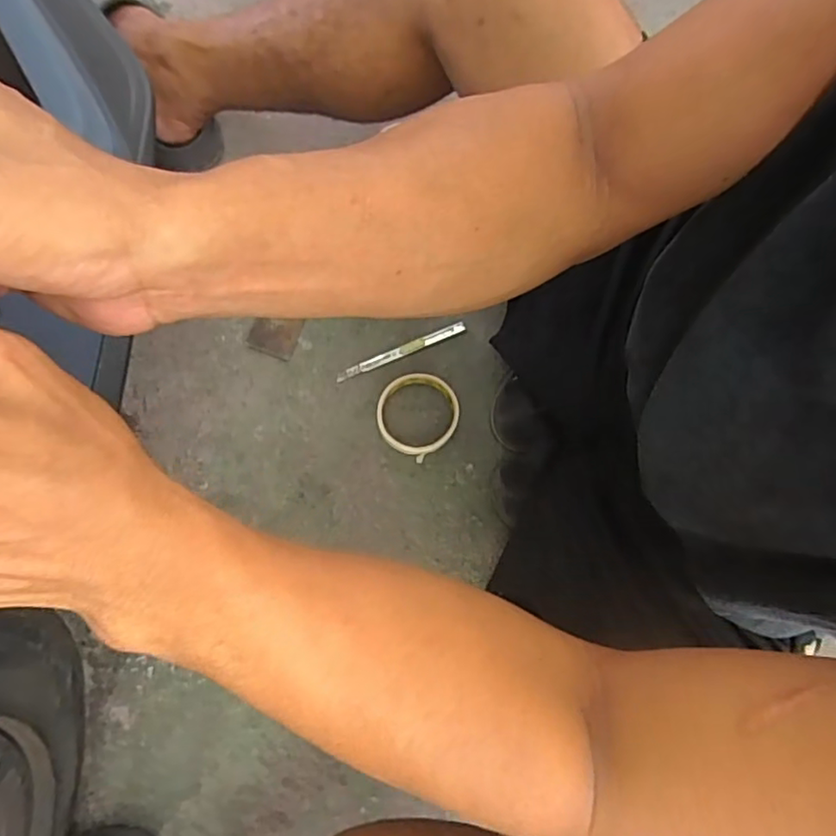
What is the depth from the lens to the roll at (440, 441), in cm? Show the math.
Edge pixels: (419, 372), (419, 463)
True span across the line of sight: about 9.6 cm
Apparent span = 463 - 372 = 91 px
Focal length: about 600 px
Depth = focal length * true span / apparent span = 600 * 9.6 / 91 = 63.3 cm
